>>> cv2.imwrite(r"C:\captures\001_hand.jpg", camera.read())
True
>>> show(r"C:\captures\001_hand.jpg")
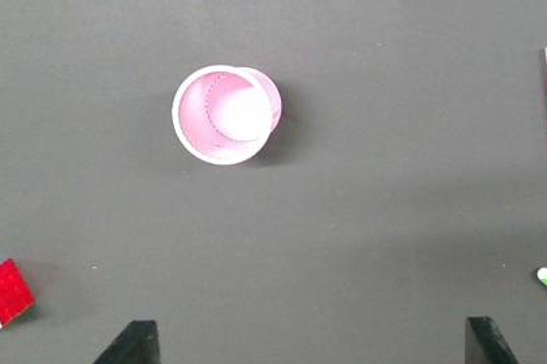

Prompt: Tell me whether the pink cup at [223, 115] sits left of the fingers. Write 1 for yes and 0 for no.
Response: 1

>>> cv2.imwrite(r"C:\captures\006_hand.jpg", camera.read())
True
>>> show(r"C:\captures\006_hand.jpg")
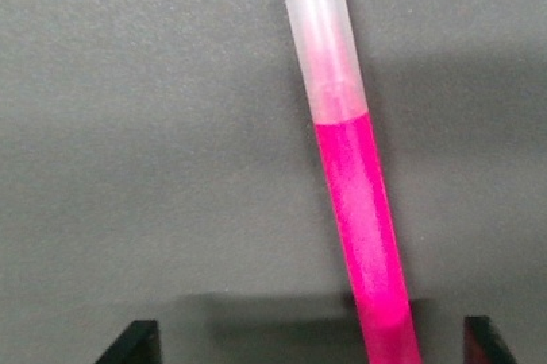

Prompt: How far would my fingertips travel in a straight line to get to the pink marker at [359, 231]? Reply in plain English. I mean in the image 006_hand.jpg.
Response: The Euclidean distance from the gripper fingertips to the pink marker at [359, 231] is 1.9 inches.

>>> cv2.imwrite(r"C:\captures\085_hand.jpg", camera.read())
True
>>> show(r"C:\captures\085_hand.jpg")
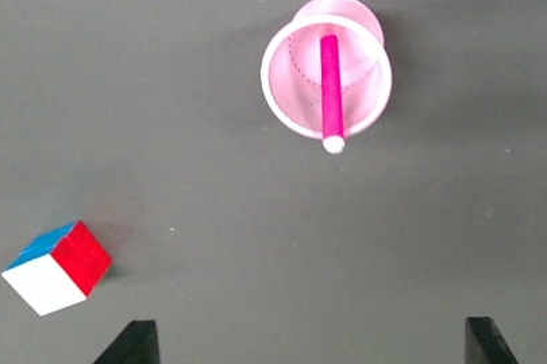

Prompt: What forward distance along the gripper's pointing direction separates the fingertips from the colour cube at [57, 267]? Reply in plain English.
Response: The gripper's remaining advance to be level with the colour cube at [57, 267] is 13.0 inches.

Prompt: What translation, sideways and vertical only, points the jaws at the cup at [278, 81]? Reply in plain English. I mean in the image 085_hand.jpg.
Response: Depth aside, aligning with the cup at [278, 81] needs a move of 1.6 inches to the left and 3.8 inches up.

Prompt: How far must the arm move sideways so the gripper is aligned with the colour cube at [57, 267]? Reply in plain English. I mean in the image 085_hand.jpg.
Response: The side offset from the fingertips to the colour cube at [57, 267] works out to 10.6 inches to the left.

